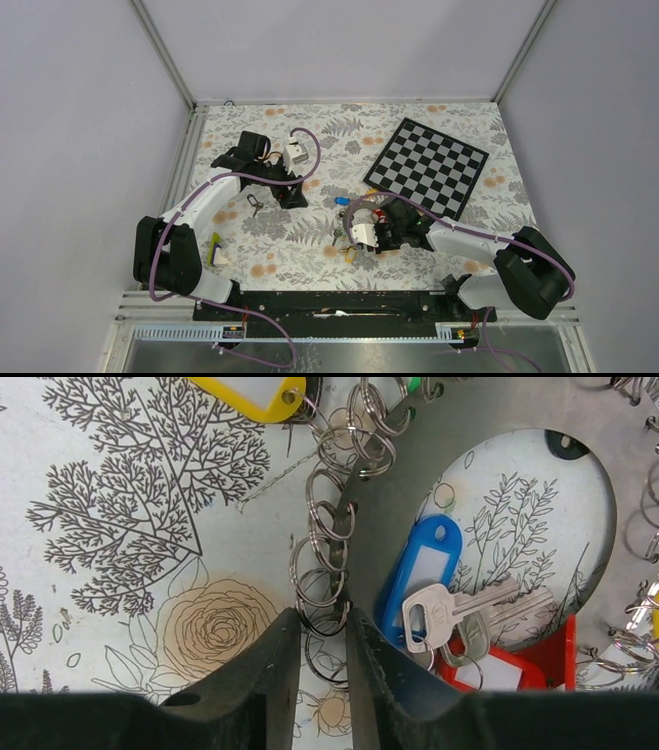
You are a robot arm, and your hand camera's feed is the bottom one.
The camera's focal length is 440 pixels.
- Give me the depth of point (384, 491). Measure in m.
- Looks like 0.144 metres.
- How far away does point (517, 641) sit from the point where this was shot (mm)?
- 182 millimetres.
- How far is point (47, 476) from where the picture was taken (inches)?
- I'd estimate 4.7 inches.
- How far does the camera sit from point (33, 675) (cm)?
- Somewhere near 13.5 centimetres.
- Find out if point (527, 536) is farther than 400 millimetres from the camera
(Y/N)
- N.
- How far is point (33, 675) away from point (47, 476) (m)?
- approx 0.063 metres
